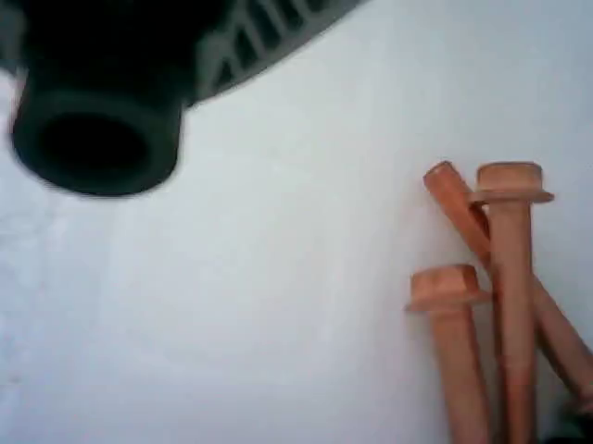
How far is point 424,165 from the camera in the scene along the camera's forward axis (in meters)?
0.217

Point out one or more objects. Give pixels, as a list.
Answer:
- black sleeve [98,139]
